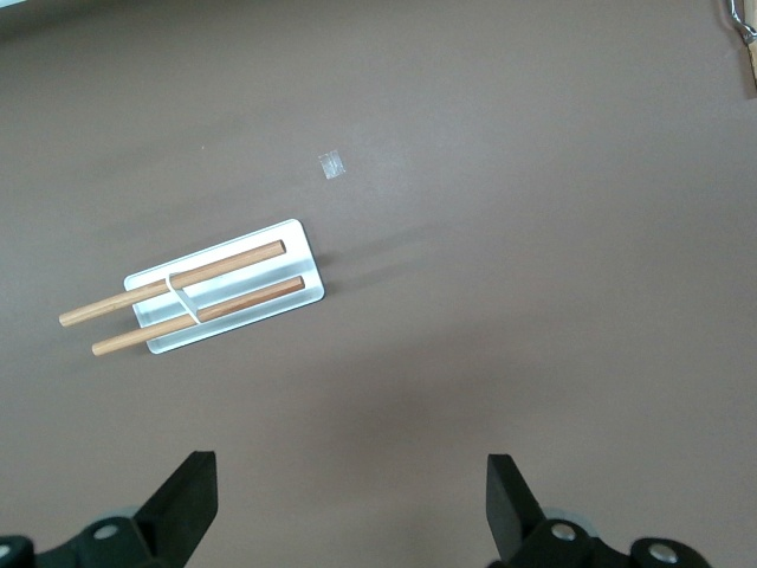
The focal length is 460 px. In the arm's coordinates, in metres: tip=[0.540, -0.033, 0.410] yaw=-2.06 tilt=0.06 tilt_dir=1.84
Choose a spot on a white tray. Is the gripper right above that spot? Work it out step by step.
White tray: pixel (296, 263)
Where the gripper would land: (390, 294)
Offset right in the picture ≈ -0.116 m
Offset up in the picture ≈ 0.041 m
Picture right, in the arm's axes = (cos(yaw), sin(yaw)) = (cos(-2.06), sin(-2.06)) = (-0.470, -0.883)
Picture up, in the arm's axes = (-sin(yaw), cos(yaw)) = (0.883, -0.470)
Move = offset right × picture right + offset up × picture up = -0.116 × (-0.470, -0.883) + 0.041 × (0.883, -0.470) = (0.091, 0.083) m
Target = tip + move = (0.540, -0.033) + (0.091, 0.083) = (0.631, 0.050) m
Length of the move = √(0.091² + 0.083²) = 0.123 m
Lined up (within 0.02 m)? 0.123 ≥ 0.02, so no
